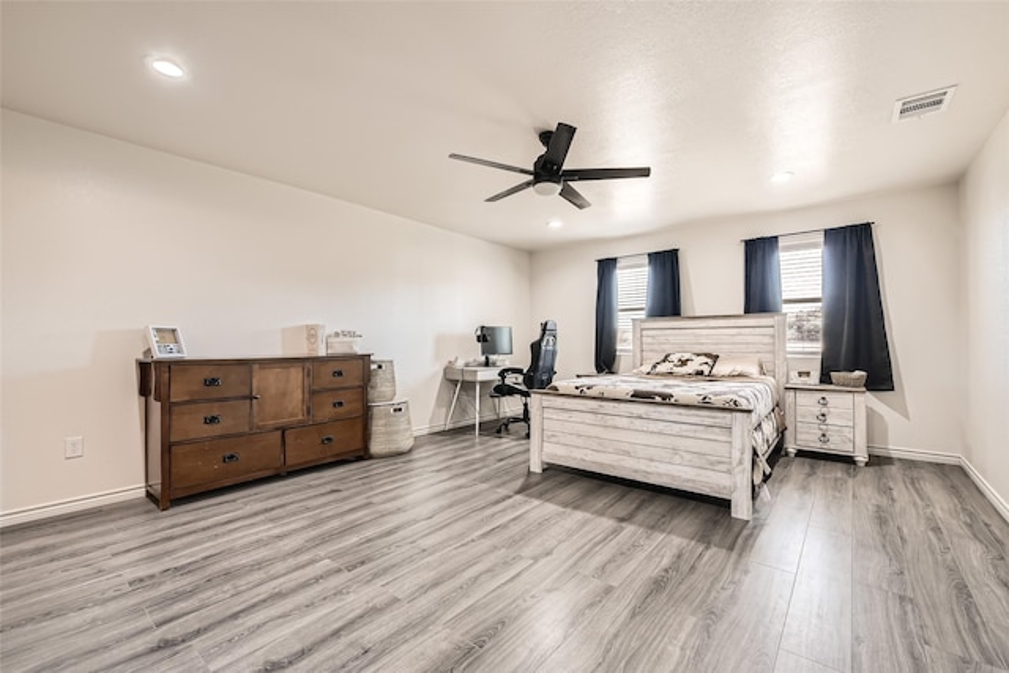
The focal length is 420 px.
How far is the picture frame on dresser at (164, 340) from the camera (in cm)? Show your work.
Edge pixels: (148, 342), (183, 342)
Actual size: about 25.8 cm
Size in pixels = 183 - 148 = 35 px
Distance from the camera = focal length * actual size / size in pixels = 420 * 25.8 / 35 = 309.6 cm
